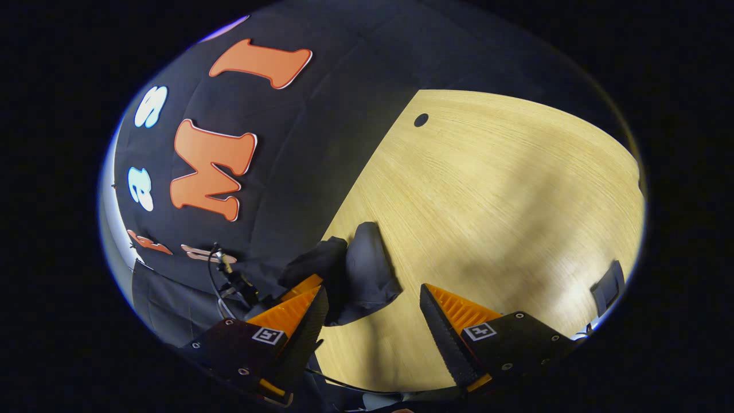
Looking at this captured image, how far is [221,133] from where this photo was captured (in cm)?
36.4

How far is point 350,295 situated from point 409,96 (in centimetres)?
73.9

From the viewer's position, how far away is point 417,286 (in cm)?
29.9

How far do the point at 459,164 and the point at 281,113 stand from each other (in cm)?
49.2

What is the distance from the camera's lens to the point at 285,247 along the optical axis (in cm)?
73.3

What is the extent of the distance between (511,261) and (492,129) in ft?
0.86

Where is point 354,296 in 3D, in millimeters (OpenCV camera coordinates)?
(-32, 225, 384)

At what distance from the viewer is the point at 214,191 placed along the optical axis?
45.2cm

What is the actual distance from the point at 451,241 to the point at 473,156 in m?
0.18

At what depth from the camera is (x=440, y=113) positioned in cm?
39.5

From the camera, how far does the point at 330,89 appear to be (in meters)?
0.43

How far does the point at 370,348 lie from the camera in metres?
0.32

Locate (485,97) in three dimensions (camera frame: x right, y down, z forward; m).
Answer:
(0.261, -0.286, 0.269)

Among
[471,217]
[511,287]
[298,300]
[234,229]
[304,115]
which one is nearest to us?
[298,300]

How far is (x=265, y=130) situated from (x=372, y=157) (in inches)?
15.07

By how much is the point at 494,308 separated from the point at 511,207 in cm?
16.0

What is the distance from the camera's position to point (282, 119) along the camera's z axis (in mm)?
435

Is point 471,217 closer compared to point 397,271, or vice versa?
point 471,217

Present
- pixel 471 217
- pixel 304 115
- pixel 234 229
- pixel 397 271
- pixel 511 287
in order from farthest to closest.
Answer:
pixel 234 229 > pixel 304 115 > pixel 397 271 > pixel 471 217 > pixel 511 287

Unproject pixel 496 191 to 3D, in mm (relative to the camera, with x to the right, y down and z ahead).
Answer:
(198, -35, 230)

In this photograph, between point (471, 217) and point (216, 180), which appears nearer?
point (471, 217)

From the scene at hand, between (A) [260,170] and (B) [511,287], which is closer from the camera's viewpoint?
(B) [511,287]

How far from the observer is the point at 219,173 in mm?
433
